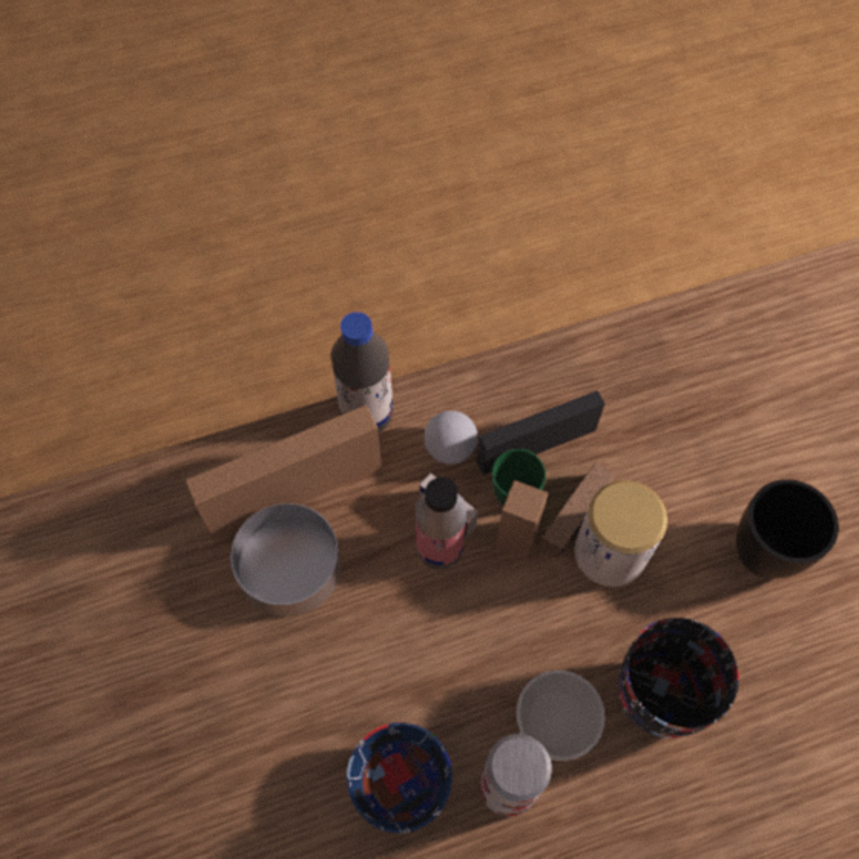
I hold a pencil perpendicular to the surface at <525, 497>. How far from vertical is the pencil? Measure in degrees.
0
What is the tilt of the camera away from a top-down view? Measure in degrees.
26
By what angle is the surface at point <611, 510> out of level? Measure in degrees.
0
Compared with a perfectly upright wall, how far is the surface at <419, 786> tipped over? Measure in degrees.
90
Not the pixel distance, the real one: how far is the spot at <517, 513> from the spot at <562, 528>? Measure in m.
0.09
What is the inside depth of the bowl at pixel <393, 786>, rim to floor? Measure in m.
0.05
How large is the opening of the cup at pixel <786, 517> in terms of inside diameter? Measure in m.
0.08
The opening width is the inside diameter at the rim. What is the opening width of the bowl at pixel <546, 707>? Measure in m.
0.08
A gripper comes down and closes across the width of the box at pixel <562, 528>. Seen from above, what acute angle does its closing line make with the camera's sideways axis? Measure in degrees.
36
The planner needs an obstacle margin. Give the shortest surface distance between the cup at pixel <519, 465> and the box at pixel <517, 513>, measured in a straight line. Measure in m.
0.01
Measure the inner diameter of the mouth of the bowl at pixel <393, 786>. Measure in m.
0.09
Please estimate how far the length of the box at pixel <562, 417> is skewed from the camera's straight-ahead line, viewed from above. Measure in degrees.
67
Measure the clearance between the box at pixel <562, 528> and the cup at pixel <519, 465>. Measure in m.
0.03
